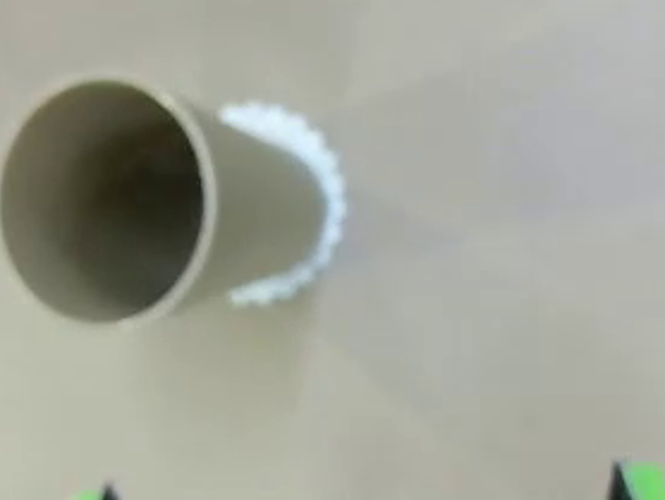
**which one closer to camera, point (517, 460) or point (70, 240)? Answer in JSON.**
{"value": "point (70, 240)"}

**Say how far point (281, 101) is from point (391, 135). Measure in centimetres. Round it. Answer in JSON.**
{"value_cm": 6}

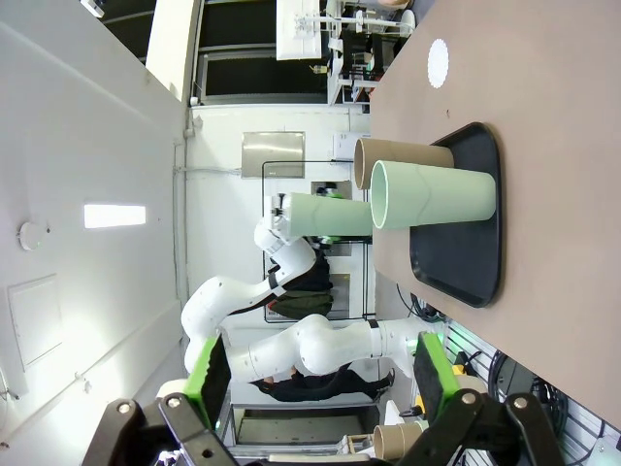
**which one closer to camera, point (341, 42) or point (302, 205)? Answer in JSON.**
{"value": "point (302, 205)"}

**Say how far point (215, 64) is from point (338, 438). Measure in centimetres. Round it. Answer in JSON.**
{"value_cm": 543}

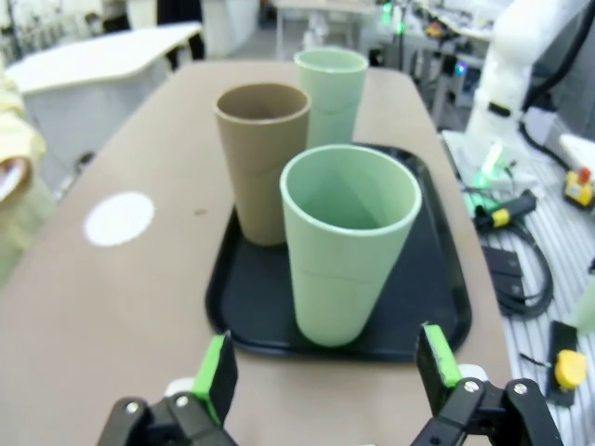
**which one closer to camera, point (27, 302) or point (152, 87)? Answer in JSON.**
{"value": "point (27, 302)"}

**Say how far point (27, 302) is from point (18, 357). Measure in centimetres. Round it. Answer in JSON.**
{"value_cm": 7}

